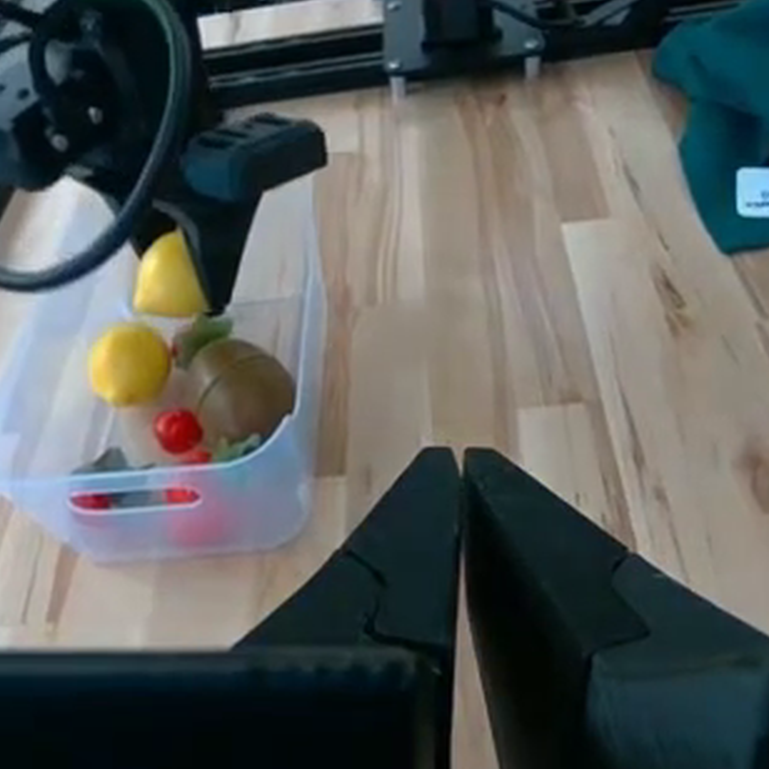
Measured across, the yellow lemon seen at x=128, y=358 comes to 42 mm.
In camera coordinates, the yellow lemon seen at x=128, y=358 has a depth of 423 mm.
